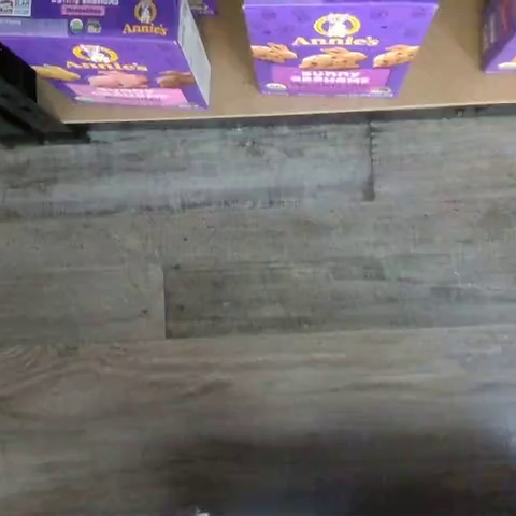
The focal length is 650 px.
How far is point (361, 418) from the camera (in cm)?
70.6
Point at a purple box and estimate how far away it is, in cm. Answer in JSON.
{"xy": [313, 47], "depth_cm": 53.3}
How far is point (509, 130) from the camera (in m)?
0.715
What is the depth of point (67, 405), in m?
0.734
